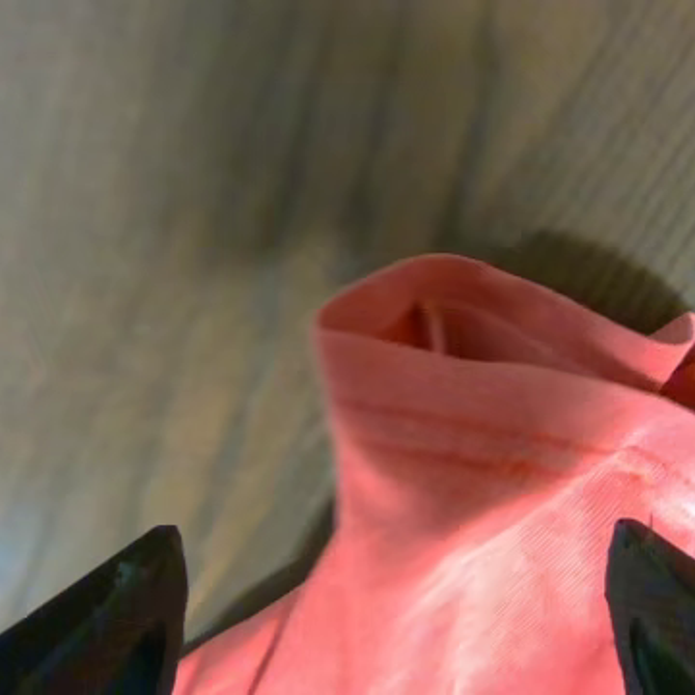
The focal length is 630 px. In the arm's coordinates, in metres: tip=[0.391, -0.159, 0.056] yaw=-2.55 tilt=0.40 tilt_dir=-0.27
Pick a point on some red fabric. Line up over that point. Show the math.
Red fabric: pixel (533, 423)
Where the gripper would land: (457, 458)
Error right in the picture ≈ 0.018 m
Error up in the picture ≈ 0.010 m
Picture right, in the arm's axes = (cos(yaw), sin(yaw)) = (cos(-2.55), sin(-2.55)) = (-0.830, -0.558)
Picture up, in the arm's axes = (-sin(yaw), cos(yaw)) = (0.558, -0.830)
Move = error right × picture right + error up × picture up = 0.018 × (-0.830, -0.558) + 0.010 × (0.558, -0.830) = (-0.009, -0.018) m
Target = tip + move = (0.391, -0.159) + (-0.009, -0.018) = (0.382, -0.177) m
Distance to move = √((-0.009)² + (-0.018)²) = 0.02012 m
Lined up before moving (within 0.02 m)? 0.02012 ≥ 0.02, so no
